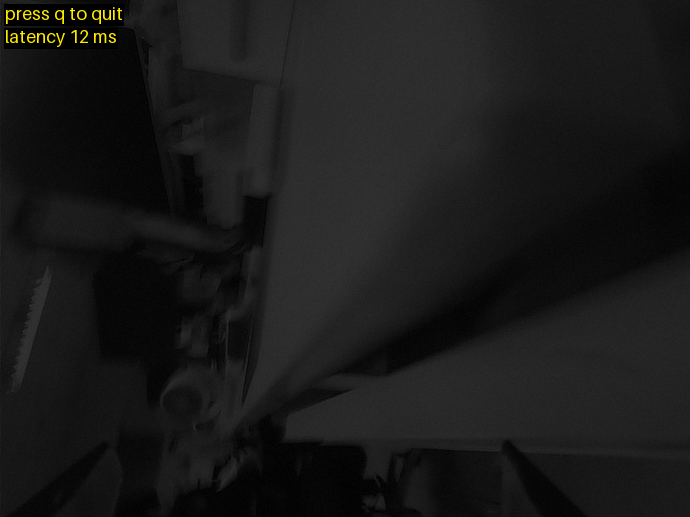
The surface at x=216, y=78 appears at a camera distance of 64 centimetres.
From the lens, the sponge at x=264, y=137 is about 51 centimetres away.
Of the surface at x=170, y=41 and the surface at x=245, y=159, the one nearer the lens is the surface at x=170, y=41.
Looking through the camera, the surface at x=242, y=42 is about 58 centimetres away.
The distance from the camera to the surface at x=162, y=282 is 172 centimetres.
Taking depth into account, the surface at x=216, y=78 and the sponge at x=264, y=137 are 19 centimetres apart.
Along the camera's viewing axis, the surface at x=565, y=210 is 7 centimetres out.
